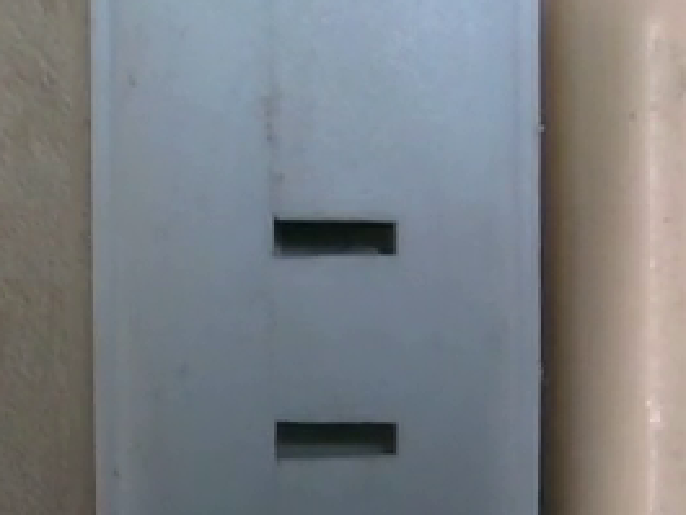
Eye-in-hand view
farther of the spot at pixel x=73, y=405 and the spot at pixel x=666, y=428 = the spot at pixel x=73, y=405
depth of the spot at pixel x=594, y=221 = 76 mm
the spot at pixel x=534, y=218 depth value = 74 mm
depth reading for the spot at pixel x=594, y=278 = 76 mm
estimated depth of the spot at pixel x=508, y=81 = 75 mm
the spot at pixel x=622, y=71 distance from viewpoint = 76 mm
